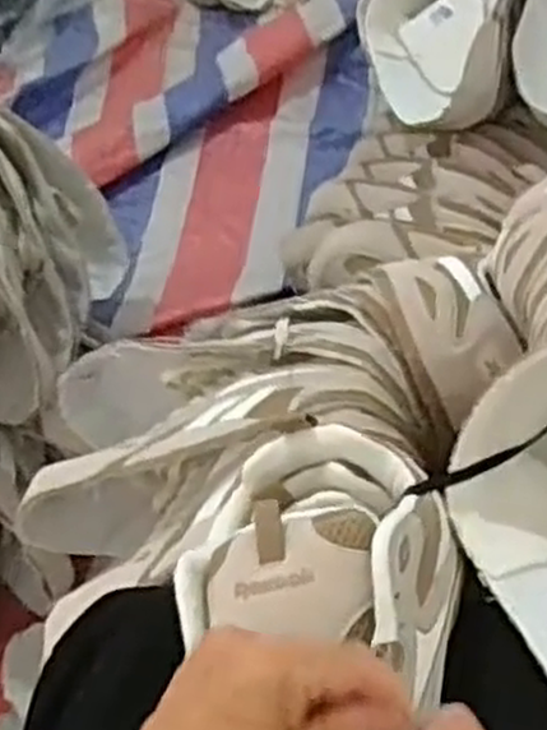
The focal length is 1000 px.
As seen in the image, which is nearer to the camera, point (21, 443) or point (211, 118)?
point (21, 443)

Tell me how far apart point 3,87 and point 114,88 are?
0.425 ft

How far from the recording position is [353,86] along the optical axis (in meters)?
1.172

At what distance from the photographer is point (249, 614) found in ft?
1.299

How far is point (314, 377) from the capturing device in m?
0.622

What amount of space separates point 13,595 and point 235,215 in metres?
0.480

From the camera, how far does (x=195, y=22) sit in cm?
128.1

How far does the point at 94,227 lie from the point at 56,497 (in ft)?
1.207

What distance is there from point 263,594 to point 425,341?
270 mm

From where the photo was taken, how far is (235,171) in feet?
3.740

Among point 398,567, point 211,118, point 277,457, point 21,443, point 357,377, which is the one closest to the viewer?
point 398,567

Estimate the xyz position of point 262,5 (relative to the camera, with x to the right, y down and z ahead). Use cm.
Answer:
(-1.3, -45.4, 129.0)

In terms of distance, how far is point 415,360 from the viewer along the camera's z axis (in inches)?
24.57

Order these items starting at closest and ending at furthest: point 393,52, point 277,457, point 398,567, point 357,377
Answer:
point 398,567
point 277,457
point 357,377
point 393,52

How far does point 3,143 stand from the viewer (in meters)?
0.849

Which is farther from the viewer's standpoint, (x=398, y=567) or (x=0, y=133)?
(x=0, y=133)

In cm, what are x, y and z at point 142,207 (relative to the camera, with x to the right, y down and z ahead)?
(-14.4, -17.3, 112.7)

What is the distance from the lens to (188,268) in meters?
1.055

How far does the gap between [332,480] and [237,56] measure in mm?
819

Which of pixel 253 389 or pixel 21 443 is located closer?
pixel 253 389

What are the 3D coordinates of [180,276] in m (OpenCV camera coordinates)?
(-0.095, -0.091, 1.048)

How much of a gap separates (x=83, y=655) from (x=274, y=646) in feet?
0.615

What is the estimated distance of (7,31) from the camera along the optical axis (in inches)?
50.25
